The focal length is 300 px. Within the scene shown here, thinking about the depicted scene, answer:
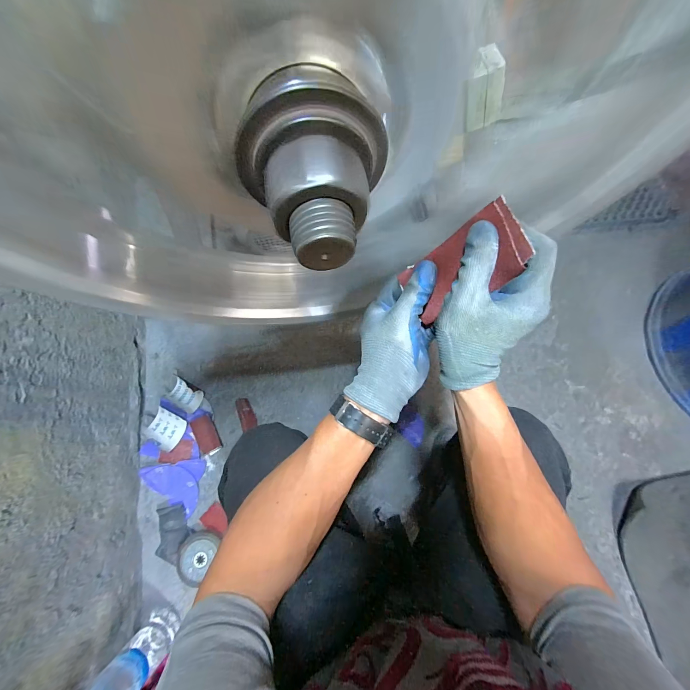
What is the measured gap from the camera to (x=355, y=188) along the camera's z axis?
0.525 feet

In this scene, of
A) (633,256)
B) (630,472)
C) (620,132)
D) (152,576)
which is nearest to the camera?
(620,132)

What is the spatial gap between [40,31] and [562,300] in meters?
1.368

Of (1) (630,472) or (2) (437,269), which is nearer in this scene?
(2) (437,269)

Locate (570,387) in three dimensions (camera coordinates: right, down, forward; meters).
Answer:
(0.627, 0.118, 0.825)

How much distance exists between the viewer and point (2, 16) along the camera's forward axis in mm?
515

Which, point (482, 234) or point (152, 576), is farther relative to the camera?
point (152, 576)

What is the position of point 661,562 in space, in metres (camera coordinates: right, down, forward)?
(0.751, 0.518, 0.706)

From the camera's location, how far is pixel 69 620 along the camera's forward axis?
508mm

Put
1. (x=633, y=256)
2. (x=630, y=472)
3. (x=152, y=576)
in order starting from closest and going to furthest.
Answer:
1. (x=152, y=576)
2. (x=630, y=472)
3. (x=633, y=256)

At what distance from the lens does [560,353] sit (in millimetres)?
851

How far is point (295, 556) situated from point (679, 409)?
1.081 metres

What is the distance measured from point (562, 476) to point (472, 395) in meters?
0.201

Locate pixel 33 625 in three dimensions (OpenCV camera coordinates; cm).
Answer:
(-47.8, 43.0, 45.5)

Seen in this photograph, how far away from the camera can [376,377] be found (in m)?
0.289

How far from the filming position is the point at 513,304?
0.247 meters

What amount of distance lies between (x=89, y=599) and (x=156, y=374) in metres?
0.474

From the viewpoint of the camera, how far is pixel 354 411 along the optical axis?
0.290 metres

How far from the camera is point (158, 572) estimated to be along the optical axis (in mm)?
675

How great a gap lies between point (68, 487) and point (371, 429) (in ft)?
1.989

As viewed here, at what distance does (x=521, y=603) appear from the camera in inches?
11.22

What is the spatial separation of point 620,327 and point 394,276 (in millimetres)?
920

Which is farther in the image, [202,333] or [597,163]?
[202,333]
